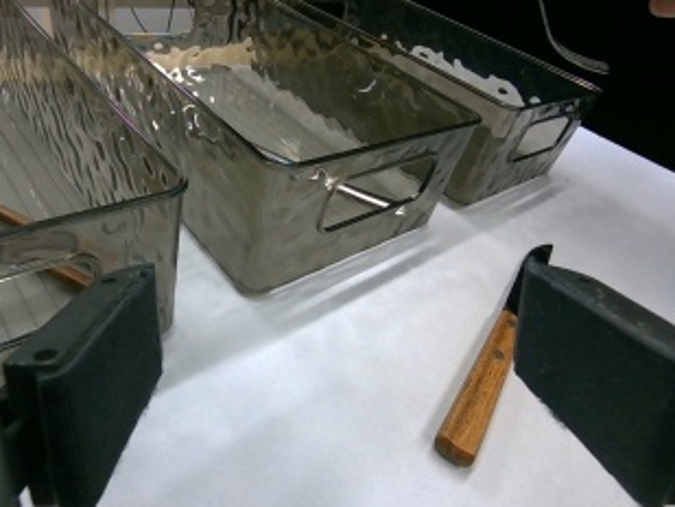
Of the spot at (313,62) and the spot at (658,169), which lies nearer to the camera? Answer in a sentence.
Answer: It looks like the spot at (313,62) is nearer.
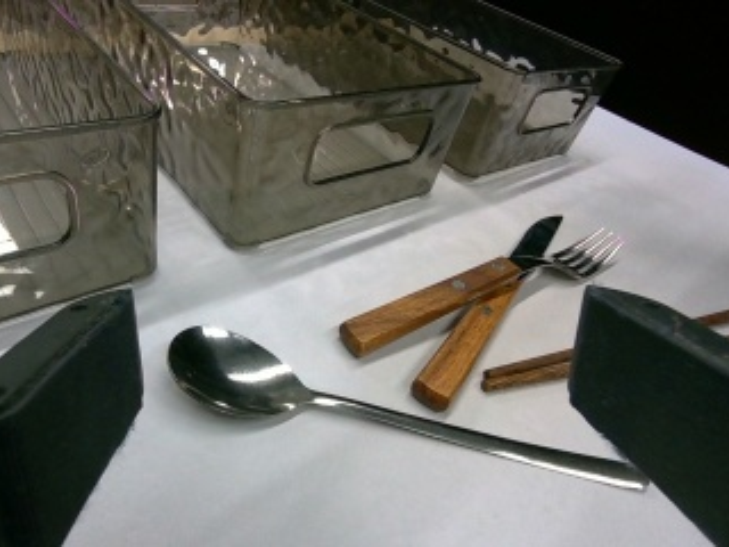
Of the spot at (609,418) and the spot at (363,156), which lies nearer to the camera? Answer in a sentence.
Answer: It looks like the spot at (609,418) is nearer.
